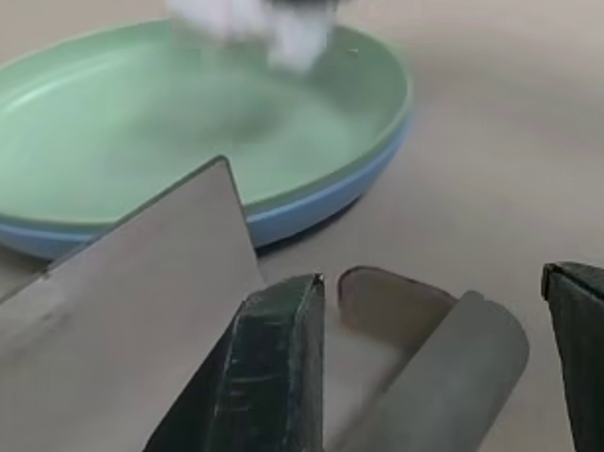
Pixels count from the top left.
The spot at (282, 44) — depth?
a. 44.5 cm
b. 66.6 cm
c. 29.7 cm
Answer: c
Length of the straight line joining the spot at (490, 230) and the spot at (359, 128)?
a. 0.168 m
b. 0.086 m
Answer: b
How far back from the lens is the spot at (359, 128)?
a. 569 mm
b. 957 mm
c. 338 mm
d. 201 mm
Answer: c
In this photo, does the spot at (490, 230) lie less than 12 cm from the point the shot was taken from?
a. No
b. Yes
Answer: a
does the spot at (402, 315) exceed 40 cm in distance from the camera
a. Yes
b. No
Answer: b
